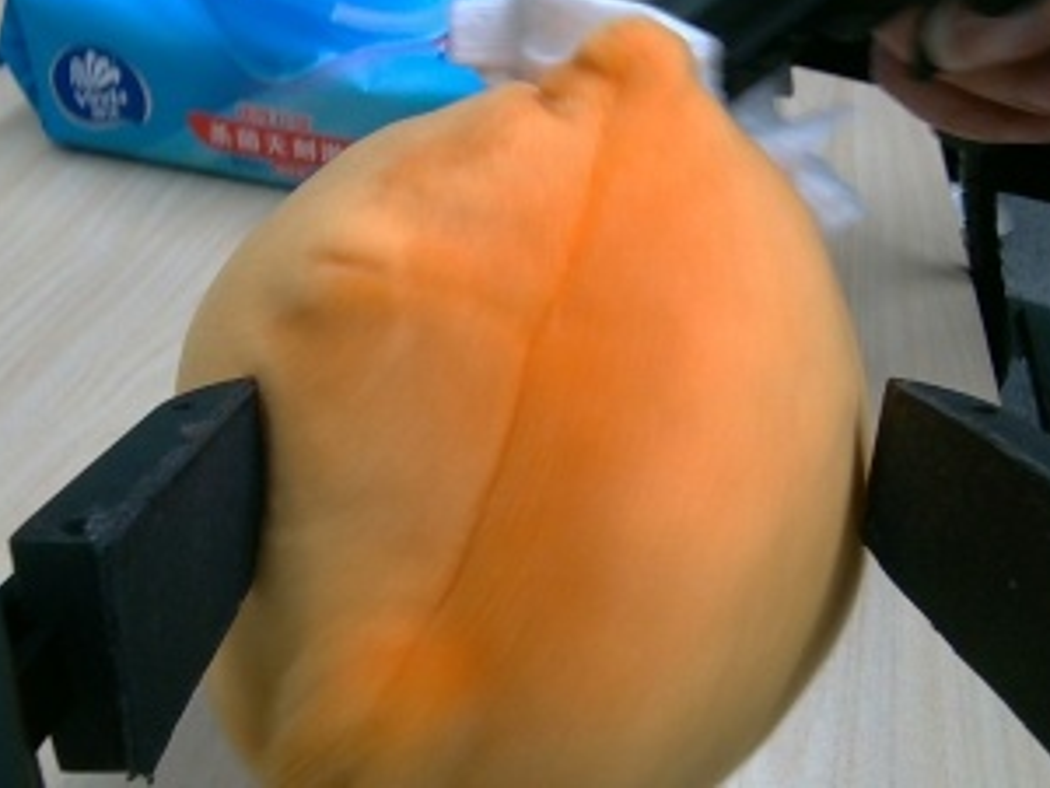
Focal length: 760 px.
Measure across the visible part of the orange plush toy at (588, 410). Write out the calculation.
Actual size ≈ 7.4 cm
Edge pixels: (269, 440), (862, 385)
Size in pixels = sqrt((862 - 269)^2 + (440 - 385)^2) = 596 px
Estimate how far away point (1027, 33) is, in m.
0.144
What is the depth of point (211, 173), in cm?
28.0
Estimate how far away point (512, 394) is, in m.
0.082
